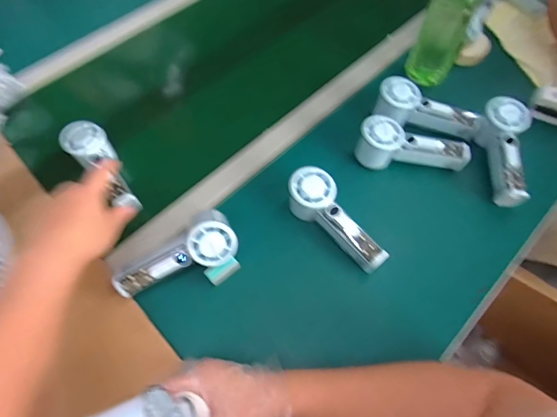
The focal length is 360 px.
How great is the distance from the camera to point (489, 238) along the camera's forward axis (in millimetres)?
517

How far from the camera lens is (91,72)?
49.56 inches

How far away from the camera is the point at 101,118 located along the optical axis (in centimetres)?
136.8

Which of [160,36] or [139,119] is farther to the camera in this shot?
[139,119]

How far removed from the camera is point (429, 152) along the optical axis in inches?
20.08

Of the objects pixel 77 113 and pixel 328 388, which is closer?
pixel 328 388

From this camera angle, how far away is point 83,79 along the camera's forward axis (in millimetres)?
1272

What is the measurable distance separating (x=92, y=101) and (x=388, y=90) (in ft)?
3.89

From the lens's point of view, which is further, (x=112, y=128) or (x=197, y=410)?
(x=112, y=128)

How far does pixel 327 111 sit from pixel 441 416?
446 millimetres

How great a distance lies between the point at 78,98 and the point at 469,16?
129.8 cm

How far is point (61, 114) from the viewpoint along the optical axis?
1328 mm

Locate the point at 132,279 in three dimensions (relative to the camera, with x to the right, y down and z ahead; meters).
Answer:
(-0.178, 0.086, 0.432)

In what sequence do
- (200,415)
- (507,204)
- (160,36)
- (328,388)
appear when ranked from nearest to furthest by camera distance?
(200,415) < (328,388) < (507,204) < (160,36)

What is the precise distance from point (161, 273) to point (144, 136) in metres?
1.11

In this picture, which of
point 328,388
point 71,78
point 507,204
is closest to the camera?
point 328,388

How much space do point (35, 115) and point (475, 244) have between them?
79.9cm

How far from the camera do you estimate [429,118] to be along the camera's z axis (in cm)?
53.9

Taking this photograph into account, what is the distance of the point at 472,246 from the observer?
1.719 feet

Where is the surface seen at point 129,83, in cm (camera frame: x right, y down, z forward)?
(-53.6, -45.2, 127.9)

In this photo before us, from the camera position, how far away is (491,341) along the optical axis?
3.180 ft

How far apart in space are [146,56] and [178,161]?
0.42 meters

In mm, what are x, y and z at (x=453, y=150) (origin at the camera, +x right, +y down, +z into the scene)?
(247, -81, 501)
